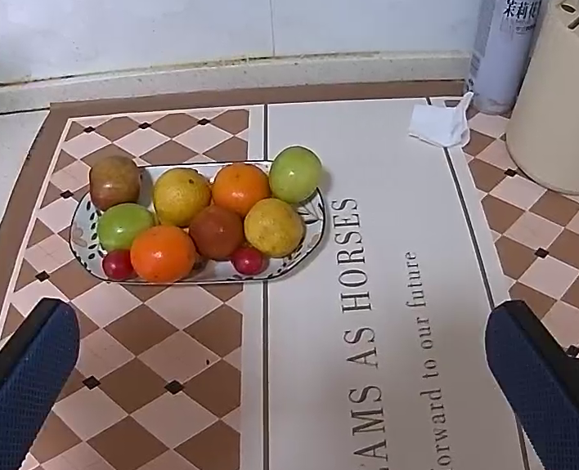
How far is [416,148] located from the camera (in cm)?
60.9

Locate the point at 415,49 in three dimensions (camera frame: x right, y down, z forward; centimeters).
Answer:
(17.9, -25.6, 65.8)

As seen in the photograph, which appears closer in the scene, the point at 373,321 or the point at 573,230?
the point at 373,321

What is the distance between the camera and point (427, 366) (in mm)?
446

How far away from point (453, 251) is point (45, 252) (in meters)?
0.453

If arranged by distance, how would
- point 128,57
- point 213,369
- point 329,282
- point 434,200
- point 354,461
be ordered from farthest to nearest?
point 128,57 → point 434,200 → point 329,282 → point 213,369 → point 354,461

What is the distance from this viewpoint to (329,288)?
19.73 inches

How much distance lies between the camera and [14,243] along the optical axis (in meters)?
0.543

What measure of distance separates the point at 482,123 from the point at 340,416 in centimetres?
42.7

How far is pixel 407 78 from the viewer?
68.4 cm

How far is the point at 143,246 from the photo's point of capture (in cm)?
46.1

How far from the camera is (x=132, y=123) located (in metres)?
0.659

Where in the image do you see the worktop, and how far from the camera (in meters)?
(570, 258), 0.501 meters

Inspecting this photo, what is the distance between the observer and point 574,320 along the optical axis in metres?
0.458

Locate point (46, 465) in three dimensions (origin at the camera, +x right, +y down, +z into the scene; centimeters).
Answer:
(-21.9, 22.1, 39.3)

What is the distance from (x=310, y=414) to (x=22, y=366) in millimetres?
365

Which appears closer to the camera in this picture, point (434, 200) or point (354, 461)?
point (354, 461)

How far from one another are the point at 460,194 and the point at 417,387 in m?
0.239
